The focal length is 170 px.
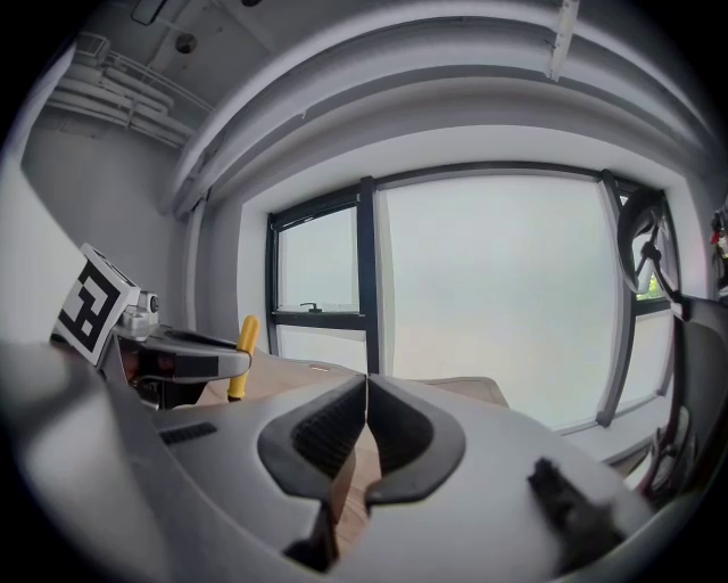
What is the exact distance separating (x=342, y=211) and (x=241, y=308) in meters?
1.042

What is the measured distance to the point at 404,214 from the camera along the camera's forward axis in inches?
39.74

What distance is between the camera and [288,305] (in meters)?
1.373

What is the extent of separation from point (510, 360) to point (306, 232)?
5.337 ft

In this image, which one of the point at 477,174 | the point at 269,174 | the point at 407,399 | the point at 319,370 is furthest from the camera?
the point at 269,174

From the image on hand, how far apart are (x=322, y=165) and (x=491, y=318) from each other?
4.217ft

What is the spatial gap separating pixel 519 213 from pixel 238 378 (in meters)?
1.278

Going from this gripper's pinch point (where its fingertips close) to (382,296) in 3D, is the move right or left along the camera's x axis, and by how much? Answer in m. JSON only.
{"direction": "right", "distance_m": 0.100}

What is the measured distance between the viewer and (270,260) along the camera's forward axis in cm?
135.2

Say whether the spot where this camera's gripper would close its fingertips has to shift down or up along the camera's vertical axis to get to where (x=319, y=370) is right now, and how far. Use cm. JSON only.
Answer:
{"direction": "down", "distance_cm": 29.7}

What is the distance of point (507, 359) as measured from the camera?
0.768 metres

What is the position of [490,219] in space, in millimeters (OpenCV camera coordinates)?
(700, -401, 809)

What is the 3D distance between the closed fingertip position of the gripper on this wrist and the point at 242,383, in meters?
0.141

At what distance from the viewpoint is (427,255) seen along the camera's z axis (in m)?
0.959

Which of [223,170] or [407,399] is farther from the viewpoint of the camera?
[223,170]

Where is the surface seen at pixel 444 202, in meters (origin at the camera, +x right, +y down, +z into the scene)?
(0.462, -0.526, 0.913)

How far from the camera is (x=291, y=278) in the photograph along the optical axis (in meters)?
1.356

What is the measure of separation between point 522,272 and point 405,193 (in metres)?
0.841

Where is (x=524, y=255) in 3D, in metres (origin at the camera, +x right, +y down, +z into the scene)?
(0.867, -0.189, 0.737)

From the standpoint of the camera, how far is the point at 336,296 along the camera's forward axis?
3.892ft

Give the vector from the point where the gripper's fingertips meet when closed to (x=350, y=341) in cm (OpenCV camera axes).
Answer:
(-9.9, 28.4, 99.7)

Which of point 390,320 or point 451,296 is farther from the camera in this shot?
point 390,320

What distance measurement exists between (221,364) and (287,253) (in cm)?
142.0

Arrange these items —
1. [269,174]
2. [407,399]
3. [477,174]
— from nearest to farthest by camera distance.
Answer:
[407,399], [477,174], [269,174]

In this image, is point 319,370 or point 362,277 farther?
point 362,277

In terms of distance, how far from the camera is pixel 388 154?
0.785 m

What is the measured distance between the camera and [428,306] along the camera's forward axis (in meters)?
0.957
